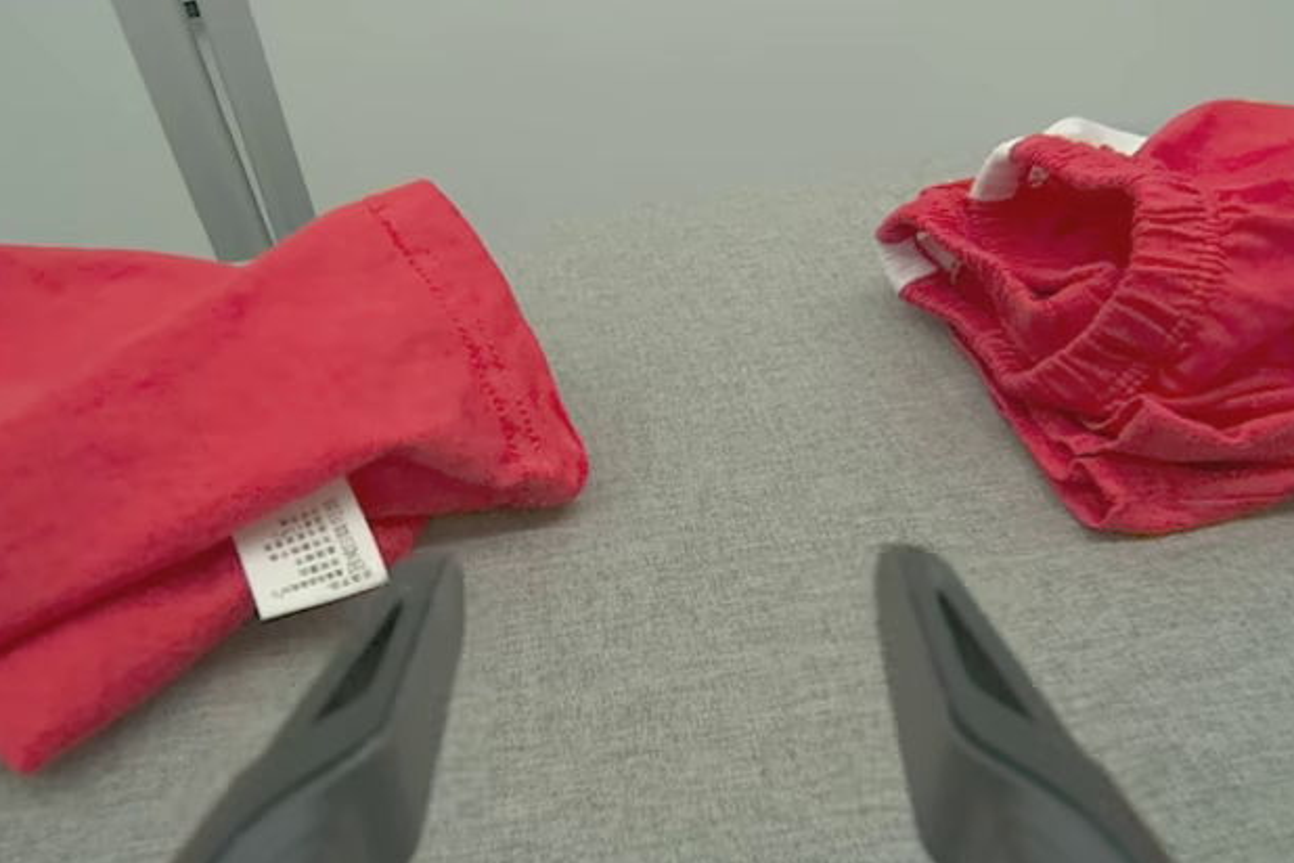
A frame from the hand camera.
estimated 3D distance, the white label at (308, 551) to the garment at (1276, 311) (inches)	8.0
the white label at (308, 551)_width (inches)	1.0
distance from camera to the garment at (1276, 311) (inches)	8.2
